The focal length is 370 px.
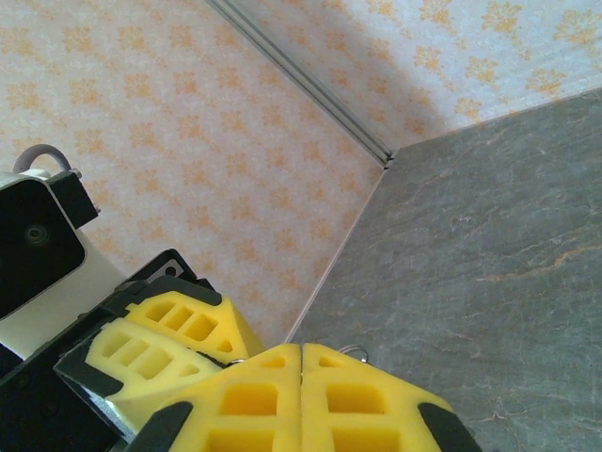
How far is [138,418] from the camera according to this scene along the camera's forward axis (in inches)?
4.25

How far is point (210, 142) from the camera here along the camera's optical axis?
78.2 centimetres

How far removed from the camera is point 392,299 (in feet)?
1.908

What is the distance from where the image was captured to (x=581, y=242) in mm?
400

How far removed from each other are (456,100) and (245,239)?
1.672 feet

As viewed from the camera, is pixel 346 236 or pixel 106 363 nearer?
pixel 106 363

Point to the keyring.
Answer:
[353,348]

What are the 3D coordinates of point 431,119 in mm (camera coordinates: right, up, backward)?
(264, 216, -765)

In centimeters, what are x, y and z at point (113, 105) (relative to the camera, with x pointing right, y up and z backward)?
(-36.8, 22.5, -70.2)

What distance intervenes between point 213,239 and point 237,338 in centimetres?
68.7

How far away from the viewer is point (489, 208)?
0.537m

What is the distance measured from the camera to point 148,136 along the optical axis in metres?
0.729

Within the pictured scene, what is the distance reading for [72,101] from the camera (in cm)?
67.3

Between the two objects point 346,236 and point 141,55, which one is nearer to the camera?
point 141,55

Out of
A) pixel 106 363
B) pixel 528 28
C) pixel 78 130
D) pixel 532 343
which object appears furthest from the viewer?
pixel 78 130

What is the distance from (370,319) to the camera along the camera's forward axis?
23.47 inches

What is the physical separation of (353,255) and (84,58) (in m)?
0.639

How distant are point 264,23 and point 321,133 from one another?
0.885 feet
